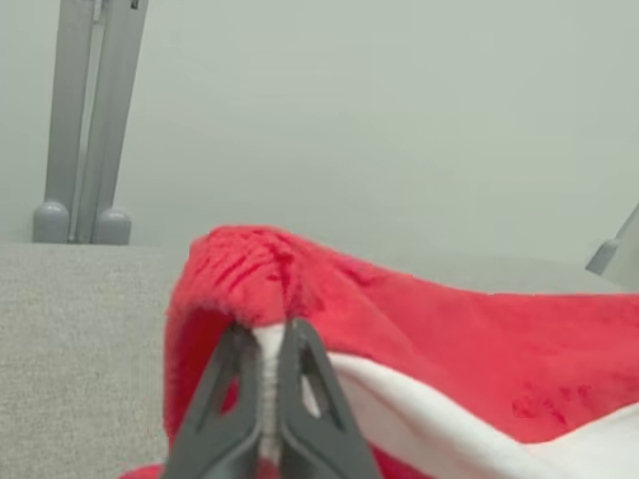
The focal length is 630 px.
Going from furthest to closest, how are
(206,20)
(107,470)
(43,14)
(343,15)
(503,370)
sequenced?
(343,15) → (206,20) → (43,14) → (107,470) → (503,370)

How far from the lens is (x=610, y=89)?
1.003 meters

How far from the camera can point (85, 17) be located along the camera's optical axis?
614 mm

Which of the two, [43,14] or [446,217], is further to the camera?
[446,217]

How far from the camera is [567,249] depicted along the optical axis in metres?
1.189

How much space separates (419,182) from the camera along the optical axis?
36.47 inches

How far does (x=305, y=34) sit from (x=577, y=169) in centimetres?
56.9

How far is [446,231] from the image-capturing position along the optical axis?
101.2 cm

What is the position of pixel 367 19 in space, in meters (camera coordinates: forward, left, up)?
(0.750, -0.053, 0.251)

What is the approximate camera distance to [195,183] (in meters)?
0.758

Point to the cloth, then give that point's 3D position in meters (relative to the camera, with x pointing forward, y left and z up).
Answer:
(581,428), at (0.197, -0.081, -0.059)

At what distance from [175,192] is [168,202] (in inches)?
0.63

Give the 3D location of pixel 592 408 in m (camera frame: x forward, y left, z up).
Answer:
(0.202, -0.087, -0.054)

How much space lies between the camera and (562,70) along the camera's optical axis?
0.936 m

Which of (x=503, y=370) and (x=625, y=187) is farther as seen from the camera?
(x=625, y=187)

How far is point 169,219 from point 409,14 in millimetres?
374

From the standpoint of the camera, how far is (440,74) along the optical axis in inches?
33.08

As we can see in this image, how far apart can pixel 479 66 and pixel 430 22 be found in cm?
11.0
